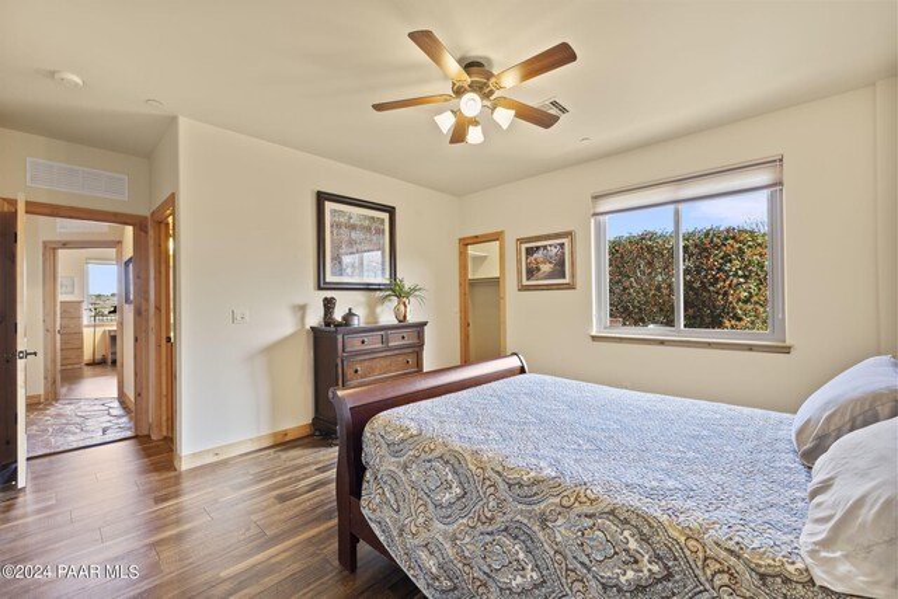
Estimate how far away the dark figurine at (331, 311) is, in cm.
364.6
